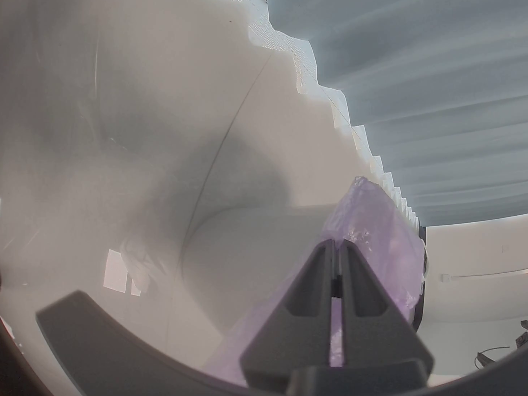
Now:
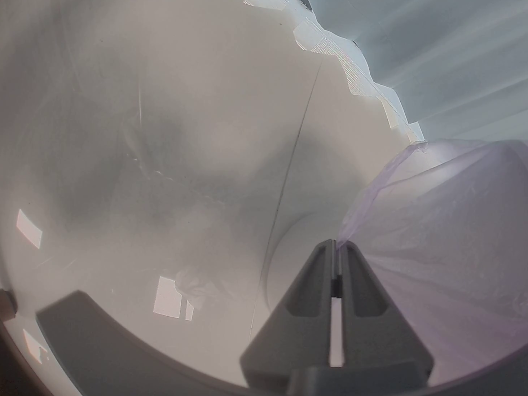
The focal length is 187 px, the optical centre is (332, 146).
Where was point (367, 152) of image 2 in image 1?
[297, 153]
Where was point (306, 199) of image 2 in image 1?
[225, 194]
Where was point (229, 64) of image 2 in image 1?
[168, 65]
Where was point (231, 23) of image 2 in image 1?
[178, 21]
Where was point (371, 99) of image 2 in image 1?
[315, 100]
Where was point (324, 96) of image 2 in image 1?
[260, 98]
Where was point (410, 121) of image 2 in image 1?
[354, 123]
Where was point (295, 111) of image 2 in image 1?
[226, 113]
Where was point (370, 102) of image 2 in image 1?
[313, 103]
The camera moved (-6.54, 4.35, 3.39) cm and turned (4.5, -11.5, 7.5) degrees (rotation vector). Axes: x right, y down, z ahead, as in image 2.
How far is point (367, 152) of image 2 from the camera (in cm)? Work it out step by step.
Same point in image 1: (297, 153)
Lens distortion: small
With the camera's turn undone = (297, 153) rotated by (-4.5, 11.5, -7.5) degrees = (337, 170)
Shift in x = 337 - 367 = -30 px
Pixels from centre = 337 - 332 = 5 px
Depth = (focal length · move right - pixels from centre · move ahead) / shift = (187 · (-6.54) - 5 · 3.39) / (-30) = (-1222.98 - 16.95) / (-30) = -1239.93 / (-30) = 41.3 cm
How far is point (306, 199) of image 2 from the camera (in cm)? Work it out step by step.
Same point in image 1: (225, 194)
Lens distortion: too large to triangulate
Depth ≈ 25.5 cm
